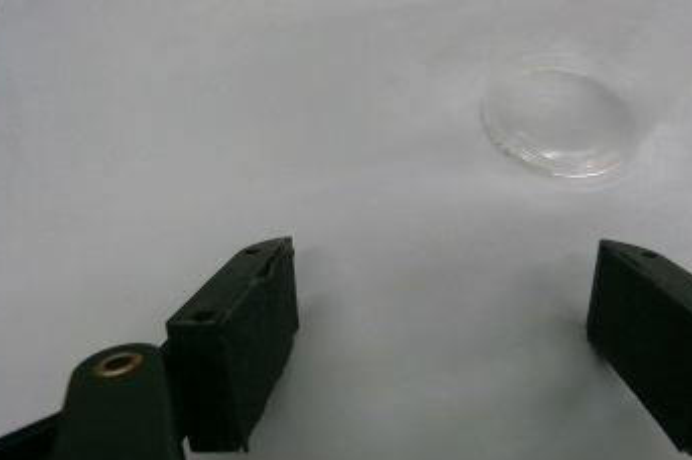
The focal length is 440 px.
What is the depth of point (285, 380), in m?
0.10
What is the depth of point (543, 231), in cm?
11.9
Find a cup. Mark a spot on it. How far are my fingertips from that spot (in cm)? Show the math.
Where the fingertips would meet: pixel (439, 271), depth ≈ 11.4 cm
Cup: pixel (563, 116), depth ≈ 14.0 cm
Ahead = object depth − fingertip depth = 14.0 − 11.4 = 2.6 cm
Right of the fingertips ≈ 4.2 cm
Down from the fingertips ≈ -4.8 cm
Total distance = √(ahead² + right² + down²) = √(2.6² + 4.2² + (-4.8)²) = 6.9 cm
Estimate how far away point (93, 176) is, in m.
0.13
